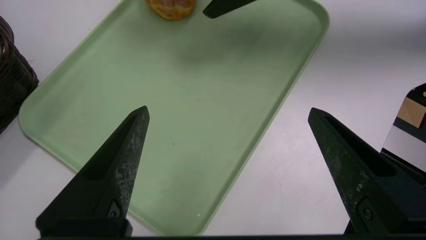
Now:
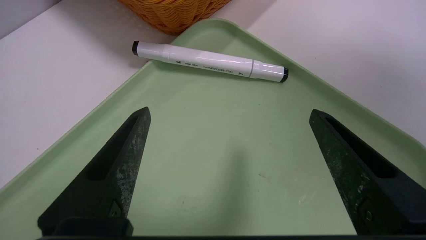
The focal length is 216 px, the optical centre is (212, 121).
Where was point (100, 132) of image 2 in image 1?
[128, 16]
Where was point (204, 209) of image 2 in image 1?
[201, 50]
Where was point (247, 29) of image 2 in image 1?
out of view
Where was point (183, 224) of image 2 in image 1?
[190, 58]
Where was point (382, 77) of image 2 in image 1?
out of view
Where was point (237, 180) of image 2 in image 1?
[218, 35]
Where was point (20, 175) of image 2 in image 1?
[85, 40]
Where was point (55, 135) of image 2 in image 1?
[98, 20]
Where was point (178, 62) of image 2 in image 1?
out of view
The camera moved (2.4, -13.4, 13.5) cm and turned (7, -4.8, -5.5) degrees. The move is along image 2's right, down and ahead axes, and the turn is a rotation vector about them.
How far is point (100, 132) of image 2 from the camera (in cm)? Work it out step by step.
Same point in image 1: (128, 16)
Lens distortion: small
Corrected for the turn = (128, 16) rotated by (-7, 4.8, 5.5) degrees = (160, 43)
Disparity in y = 43 - 132 = -89 px
Pixels from centre = 43 - 121 = -78 px
Depth = (focal length * move down - pixels from centre * move ahead) / disparity = (216 * (-13.4) - (-78) * 13.5) / (-89) = (-2894.4 - (-1053)) / (-89) = -1841.4 / (-89) = 20.7 cm
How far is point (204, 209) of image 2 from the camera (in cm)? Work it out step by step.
Same point in image 1: (201, 50)
Lens distortion: small
Corrected for the turn = (201, 50) rotated by (-7, 4.8, 5.5) degrees = (225, 78)
Disparity in y = 78 - 209 = -131 px
Pixels from centre = 78 - 121 = -43 px
Depth = (focal length * move down - pixels from centre * move ahead) / disparity = (216 * (-13.4) - (-43) * 13.5) / (-131) = (-2894.4 - (-580.5)) / (-131) = -2313.9 / (-131) = 17.7 cm
